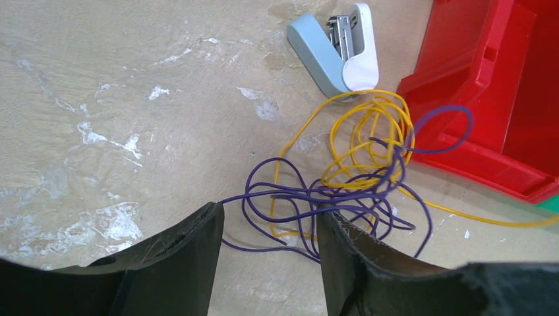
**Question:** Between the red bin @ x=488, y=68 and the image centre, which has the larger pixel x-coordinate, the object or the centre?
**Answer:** The object.

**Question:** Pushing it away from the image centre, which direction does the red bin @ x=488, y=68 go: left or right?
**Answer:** Right.

